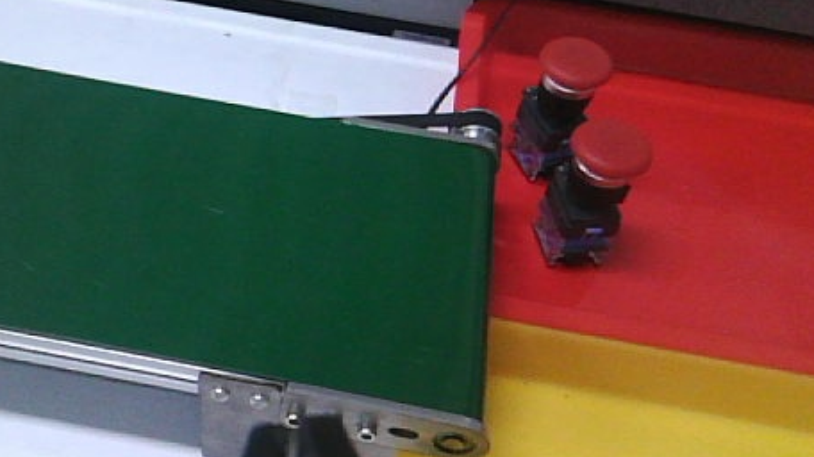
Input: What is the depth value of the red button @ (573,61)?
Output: 45.8 centimeters
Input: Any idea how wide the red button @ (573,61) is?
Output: 3.5 centimeters
